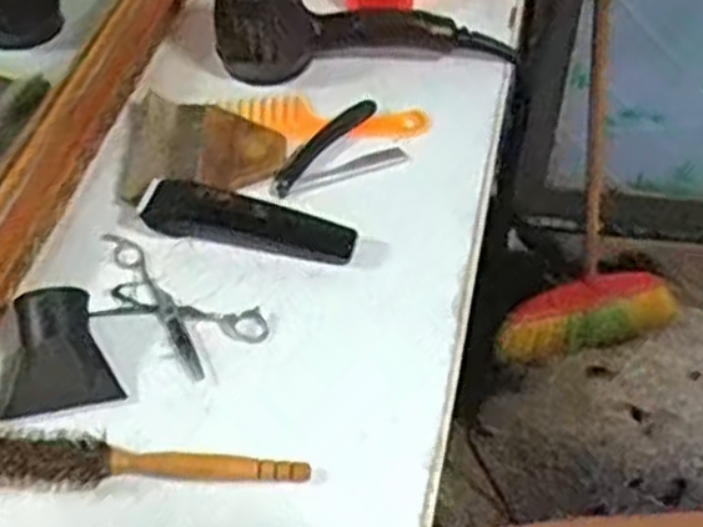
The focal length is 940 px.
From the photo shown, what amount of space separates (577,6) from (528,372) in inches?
22.75

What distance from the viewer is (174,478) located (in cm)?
60.3

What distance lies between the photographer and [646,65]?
152.8 cm

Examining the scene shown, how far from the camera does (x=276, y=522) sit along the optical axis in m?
0.592

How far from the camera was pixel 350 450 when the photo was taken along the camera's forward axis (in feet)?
2.090

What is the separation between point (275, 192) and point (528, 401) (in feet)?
2.811

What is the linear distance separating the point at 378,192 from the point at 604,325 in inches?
35.18

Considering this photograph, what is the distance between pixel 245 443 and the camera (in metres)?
0.634

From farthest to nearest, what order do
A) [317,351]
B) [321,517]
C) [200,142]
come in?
[200,142]
[317,351]
[321,517]

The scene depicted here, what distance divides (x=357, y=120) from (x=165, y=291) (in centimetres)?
23.8

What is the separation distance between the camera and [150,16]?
901mm

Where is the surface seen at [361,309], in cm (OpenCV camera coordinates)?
(0.7, 3.4, 70.5)

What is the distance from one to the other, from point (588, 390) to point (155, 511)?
106.5 cm

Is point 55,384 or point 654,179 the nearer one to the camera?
point 55,384

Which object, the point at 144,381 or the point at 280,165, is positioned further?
the point at 280,165

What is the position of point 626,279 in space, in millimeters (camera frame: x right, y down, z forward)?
(459, 26, 1579)

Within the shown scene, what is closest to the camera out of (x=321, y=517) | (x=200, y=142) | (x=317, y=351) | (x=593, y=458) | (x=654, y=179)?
(x=321, y=517)

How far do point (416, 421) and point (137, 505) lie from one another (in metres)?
0.193

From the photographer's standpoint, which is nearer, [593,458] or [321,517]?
[321,517]

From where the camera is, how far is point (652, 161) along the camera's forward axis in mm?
1651

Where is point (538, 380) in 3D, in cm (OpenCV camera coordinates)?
(30.3, 18.9, 152.7)

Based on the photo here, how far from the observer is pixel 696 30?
1473 millimetres

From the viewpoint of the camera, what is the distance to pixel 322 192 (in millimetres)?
773
